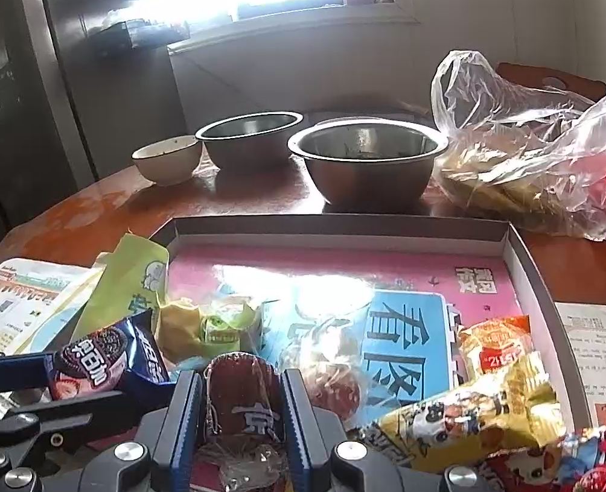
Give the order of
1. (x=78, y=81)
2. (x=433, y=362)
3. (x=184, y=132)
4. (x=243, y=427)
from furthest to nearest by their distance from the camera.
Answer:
(x=184, y=132), (x=78, y=81), (x=433, y=362), (x=243, y=427)

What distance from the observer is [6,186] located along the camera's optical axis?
0.921 m

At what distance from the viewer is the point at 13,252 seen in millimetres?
422

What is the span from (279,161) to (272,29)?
2.974 feet

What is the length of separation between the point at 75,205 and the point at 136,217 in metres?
0.196

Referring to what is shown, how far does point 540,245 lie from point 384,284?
7.23 inches

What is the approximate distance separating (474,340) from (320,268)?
0.449 feet

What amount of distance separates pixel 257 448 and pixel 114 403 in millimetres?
64

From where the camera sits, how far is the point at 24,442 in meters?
0.081

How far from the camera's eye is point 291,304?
254 millimetres

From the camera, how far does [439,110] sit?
33.5 cm

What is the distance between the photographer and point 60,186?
0.865m

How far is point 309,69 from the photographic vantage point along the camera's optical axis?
122.2cm

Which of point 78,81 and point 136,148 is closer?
point 78,81

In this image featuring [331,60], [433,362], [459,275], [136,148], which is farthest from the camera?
[331,60]

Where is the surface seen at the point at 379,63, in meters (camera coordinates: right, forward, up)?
(0.284, 1.166, 0.638)

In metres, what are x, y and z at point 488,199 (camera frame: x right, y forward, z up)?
(0.189, 0.341, 0.050)

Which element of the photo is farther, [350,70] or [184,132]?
[184,132]

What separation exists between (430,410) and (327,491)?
0.227 feet

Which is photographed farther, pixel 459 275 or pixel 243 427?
pixel 459 275

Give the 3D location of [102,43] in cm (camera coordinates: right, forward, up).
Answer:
(-52.8, 82.2, 59.6)

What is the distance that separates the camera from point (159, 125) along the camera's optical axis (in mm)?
1201

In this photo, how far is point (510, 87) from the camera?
0.312 m
